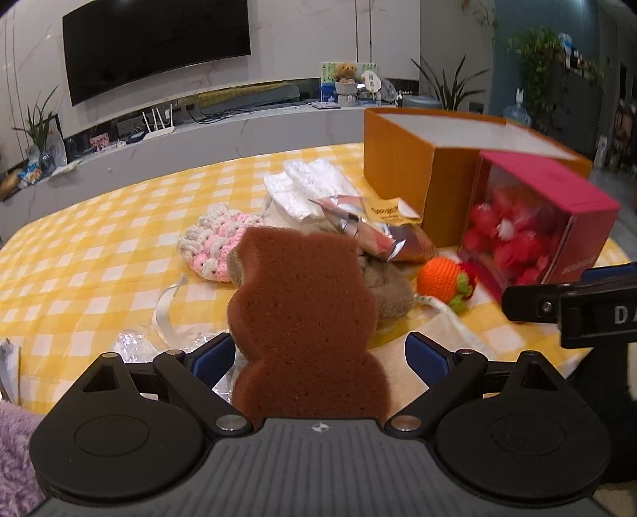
depth of point column 324, row 62 ... 1.58 m
distance between point column 290, row 123 and point column 512, row 331 ... 1.65 m
point column 247, row 356 depth value ... 0.12 m
